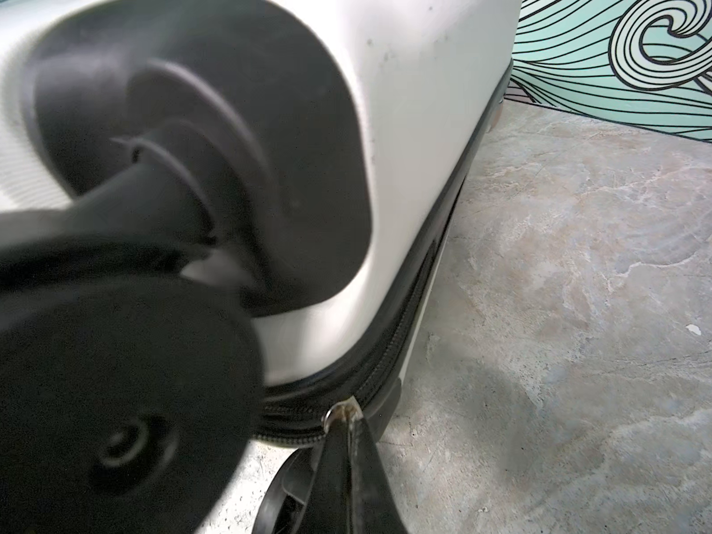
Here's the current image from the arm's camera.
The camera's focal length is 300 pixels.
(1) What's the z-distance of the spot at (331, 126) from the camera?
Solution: 2.7 in.
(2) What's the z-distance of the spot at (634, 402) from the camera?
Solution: 8.6 in.
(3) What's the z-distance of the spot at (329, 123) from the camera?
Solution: 2.7 in.
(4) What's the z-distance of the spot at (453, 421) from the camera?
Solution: 8.6 in.
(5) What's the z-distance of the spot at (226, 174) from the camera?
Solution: 2.5 in.
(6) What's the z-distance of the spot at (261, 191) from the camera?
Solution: 2.5 in.
